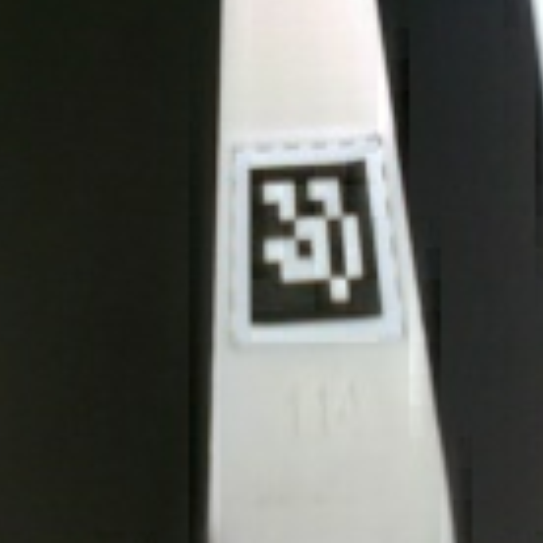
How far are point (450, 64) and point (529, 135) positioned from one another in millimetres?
35

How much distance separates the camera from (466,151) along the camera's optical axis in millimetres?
236

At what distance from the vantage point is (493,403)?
0.196 metres

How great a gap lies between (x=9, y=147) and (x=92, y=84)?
0.034 metres

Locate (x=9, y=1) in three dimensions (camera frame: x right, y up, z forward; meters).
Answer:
(-0.112, 0.065, 0.271)

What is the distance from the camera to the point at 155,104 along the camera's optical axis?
247 millimetres

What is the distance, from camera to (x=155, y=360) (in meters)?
0.204

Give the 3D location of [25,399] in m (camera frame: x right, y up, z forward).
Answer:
(-0.078, -0.023, 0.199)

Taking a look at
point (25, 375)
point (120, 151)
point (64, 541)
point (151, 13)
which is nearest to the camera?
point (64, 541)

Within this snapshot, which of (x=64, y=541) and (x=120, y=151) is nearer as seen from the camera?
(x=64, y=541)

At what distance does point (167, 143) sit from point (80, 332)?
0.180 feet

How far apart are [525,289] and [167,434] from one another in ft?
0.406

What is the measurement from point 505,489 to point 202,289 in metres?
0.104

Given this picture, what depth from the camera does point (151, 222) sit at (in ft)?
0.738

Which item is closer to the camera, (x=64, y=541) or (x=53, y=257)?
(x=64, y=541)

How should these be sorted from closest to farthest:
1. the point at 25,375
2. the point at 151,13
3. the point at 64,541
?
the point at 64,541 < the point at 25,375 < the point at 151,13

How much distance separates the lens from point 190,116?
24.4 centimetres

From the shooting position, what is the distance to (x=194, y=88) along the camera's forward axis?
25.0 centimetres

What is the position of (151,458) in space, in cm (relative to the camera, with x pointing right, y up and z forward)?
(-3.7, -3.2, 19.1)

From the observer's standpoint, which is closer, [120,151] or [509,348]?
[509,348]

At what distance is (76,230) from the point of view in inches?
8.82

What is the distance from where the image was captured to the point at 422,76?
0.826 feet

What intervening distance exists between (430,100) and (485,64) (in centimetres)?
2.7
